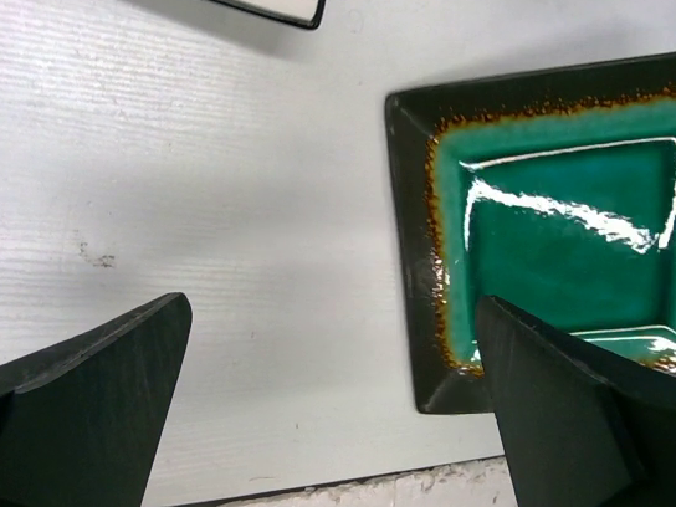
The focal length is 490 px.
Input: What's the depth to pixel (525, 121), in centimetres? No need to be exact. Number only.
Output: 27
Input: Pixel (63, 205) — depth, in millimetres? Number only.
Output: 218
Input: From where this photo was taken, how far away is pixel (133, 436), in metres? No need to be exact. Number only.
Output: 0.11
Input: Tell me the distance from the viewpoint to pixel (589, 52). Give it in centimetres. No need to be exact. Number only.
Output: 31
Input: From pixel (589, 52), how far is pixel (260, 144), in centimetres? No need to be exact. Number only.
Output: 23
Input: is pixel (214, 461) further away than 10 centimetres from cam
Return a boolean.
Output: True
